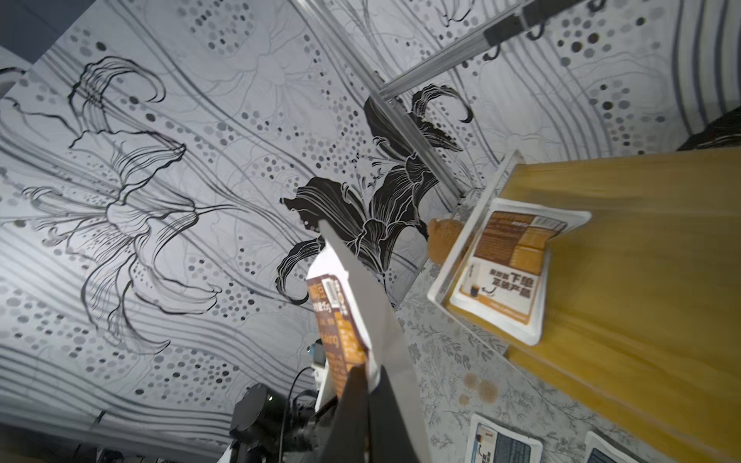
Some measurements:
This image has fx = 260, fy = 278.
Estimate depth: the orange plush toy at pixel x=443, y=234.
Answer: 67.3 cm
